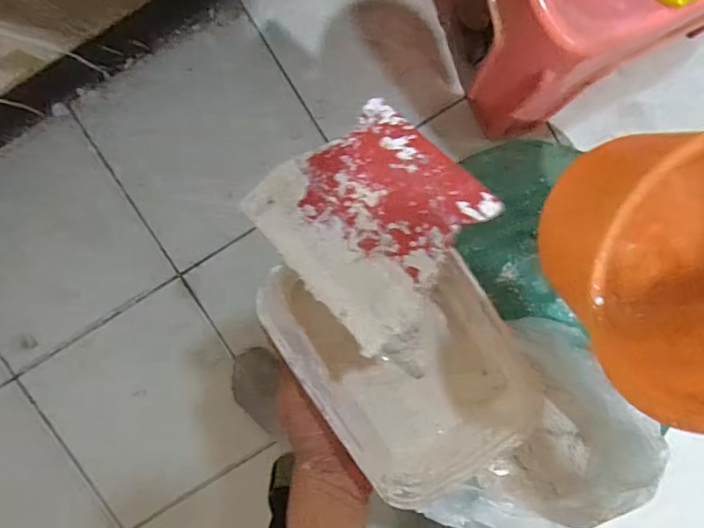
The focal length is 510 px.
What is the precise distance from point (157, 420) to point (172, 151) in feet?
1.37

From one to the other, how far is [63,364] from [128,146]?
0.34 m

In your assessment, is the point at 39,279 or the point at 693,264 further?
the point at 39,279

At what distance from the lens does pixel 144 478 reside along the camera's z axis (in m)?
0.82

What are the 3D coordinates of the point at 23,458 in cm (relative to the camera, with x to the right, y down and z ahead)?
(-50.4, 29.9, 81.9)

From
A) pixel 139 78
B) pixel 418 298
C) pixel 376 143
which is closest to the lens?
pixel 418 298

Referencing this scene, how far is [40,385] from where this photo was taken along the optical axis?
2.643 feet

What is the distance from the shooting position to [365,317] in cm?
27.5

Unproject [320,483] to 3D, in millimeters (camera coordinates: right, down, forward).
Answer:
(-19, 140, 327)

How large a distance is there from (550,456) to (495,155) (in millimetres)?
310

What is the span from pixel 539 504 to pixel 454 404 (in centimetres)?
21.8

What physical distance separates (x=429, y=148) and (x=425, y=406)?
17.4 cm

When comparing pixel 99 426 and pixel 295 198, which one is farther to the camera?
pixel 99 426

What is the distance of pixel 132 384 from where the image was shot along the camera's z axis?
814 mm

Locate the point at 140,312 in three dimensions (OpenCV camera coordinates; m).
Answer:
(-0.321, 0.075, 0.801)

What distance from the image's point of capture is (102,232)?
31.11 inches

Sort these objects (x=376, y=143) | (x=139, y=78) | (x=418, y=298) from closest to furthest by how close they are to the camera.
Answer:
(x=418, y=298) < (x=376, y=143) < (x=139, y=78)

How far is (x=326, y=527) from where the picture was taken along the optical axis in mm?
316

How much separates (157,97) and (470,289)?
64.7cm

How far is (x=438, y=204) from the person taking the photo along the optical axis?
0.28m

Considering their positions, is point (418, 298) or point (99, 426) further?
point (99, 426)

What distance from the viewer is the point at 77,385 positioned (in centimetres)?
80.6

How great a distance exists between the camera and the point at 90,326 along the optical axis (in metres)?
0.80
